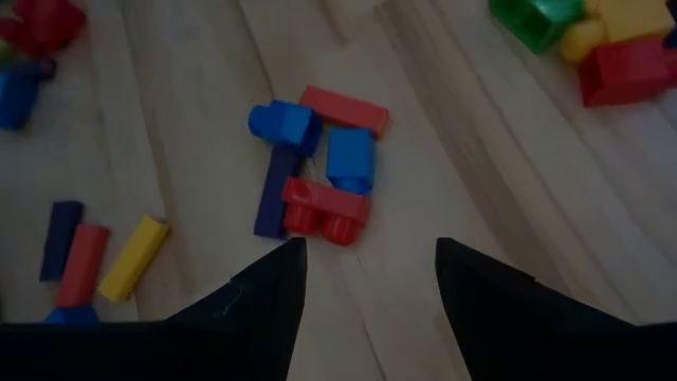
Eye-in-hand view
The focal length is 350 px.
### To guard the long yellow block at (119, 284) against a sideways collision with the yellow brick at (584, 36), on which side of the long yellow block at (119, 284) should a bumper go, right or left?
right

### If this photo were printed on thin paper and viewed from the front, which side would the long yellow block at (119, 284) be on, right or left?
left

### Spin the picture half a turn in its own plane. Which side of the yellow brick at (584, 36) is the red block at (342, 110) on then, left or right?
right

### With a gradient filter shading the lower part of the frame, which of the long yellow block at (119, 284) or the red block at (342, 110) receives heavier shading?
the long yellow block

